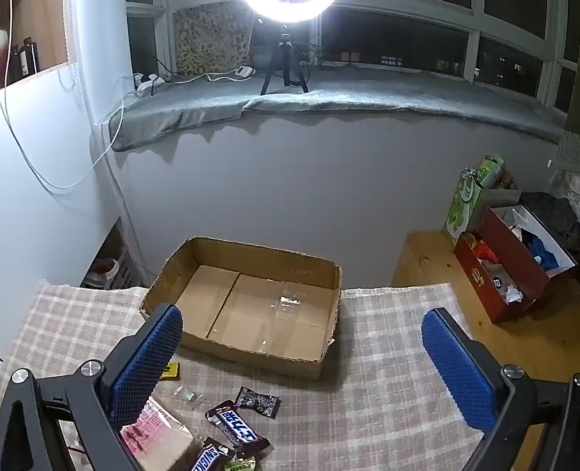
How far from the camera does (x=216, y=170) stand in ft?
2.524

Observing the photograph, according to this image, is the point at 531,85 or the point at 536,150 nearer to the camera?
the point at 536,150

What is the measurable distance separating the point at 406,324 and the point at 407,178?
527 millimetres

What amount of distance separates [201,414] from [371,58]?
5.004 ft

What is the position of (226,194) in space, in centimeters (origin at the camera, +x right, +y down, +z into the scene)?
(-18.3, -11.8, 81.7)

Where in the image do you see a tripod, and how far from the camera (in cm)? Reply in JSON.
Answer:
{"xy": [286, 53], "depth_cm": 68.1}

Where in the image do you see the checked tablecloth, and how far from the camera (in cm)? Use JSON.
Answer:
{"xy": [369, 421], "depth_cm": 29.2}

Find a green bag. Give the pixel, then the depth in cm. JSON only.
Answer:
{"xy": [468, 206], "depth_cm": 77.1}

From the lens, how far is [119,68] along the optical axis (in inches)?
28.53

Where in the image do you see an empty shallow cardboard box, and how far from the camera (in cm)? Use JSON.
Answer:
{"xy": [250, 313], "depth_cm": 42.0}

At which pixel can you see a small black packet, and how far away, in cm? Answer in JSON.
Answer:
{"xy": [258, 402], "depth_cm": 31.4}

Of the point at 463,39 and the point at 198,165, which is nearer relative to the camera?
the point at 198,165

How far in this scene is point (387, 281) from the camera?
1.079 meters

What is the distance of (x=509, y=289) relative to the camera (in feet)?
2.024

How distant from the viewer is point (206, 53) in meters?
1.098

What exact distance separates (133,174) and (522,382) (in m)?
0.911

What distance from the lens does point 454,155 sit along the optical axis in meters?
0.743

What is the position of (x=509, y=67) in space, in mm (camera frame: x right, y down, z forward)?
(1309, -1001, 1144)

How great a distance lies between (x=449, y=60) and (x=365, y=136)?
3.476ft

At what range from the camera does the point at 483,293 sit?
2.215ft

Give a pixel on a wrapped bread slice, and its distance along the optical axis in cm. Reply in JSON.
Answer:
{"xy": [161, 445], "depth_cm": 24.4}

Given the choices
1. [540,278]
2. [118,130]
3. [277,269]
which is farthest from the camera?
[118,130]

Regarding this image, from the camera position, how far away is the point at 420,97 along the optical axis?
29.21 inches
